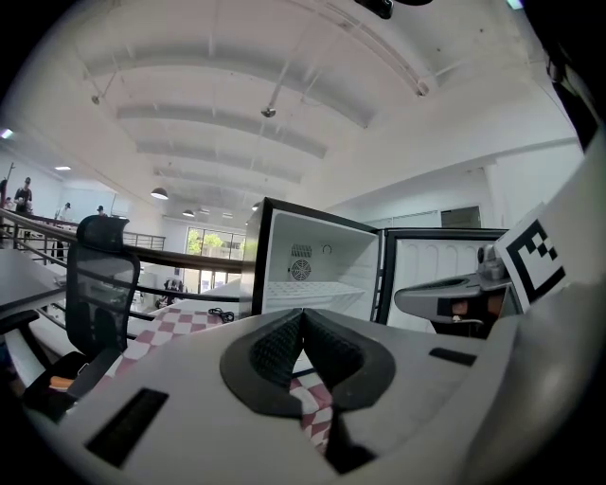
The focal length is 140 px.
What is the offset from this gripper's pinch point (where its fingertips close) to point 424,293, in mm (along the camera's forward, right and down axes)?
(23, 134, 8)

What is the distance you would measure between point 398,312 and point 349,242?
298mm

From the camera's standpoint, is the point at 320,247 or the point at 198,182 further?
the point at 198,182

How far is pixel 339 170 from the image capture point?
2827 millimetres

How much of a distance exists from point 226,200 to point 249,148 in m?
2.536

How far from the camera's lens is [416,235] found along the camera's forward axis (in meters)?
0.366

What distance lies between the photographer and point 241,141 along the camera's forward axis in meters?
2.785

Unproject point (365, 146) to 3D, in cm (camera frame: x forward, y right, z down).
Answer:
(220.6, 111.8, -172.4)

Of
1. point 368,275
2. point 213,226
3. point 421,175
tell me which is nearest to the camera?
point 368,275

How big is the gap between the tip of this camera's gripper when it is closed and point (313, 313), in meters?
0.012

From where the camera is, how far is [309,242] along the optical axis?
56.4cm

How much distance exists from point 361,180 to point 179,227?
6.362 m

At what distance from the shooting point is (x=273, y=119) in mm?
2293

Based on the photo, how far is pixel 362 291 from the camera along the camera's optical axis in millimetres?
460

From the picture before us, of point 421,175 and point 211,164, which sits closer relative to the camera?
point 421,175

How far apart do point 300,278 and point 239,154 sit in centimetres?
393.7

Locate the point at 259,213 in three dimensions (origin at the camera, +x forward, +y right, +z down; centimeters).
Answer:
(30.2, -9.5, -6.0)

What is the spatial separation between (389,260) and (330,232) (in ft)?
0.675

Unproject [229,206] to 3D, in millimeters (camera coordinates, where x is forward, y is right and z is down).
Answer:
(5045, -2831, -1302)

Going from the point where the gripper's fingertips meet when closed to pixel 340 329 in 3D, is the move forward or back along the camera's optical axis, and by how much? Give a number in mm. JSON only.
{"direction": "back", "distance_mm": 35}

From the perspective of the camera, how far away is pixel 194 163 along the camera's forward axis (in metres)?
3.195

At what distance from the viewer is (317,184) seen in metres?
3.506

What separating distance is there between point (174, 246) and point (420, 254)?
6830 millimetres

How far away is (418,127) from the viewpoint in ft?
4.348

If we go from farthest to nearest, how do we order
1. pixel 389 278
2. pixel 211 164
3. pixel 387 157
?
1. pixel 211 164
2. pixel 387 157
3. pixel 389 278

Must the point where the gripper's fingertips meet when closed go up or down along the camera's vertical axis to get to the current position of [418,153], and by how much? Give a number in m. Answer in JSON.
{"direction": "up", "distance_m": 1.185}

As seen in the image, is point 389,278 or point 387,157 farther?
point 387,157
